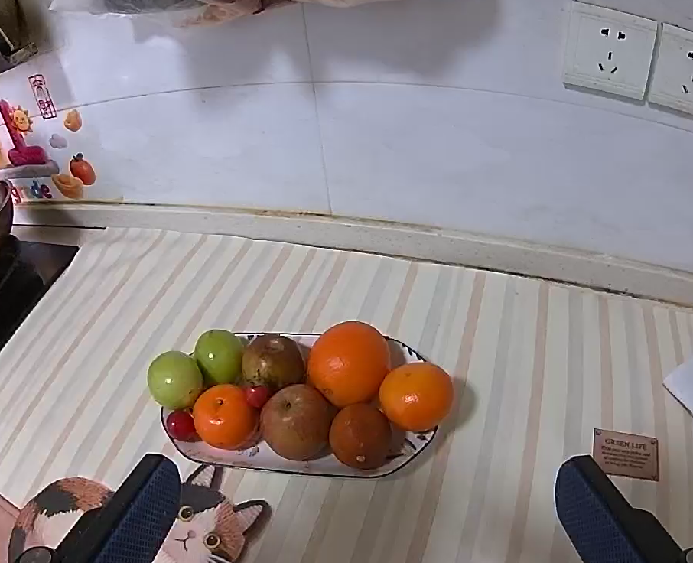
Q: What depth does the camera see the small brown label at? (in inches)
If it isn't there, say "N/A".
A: 14.7
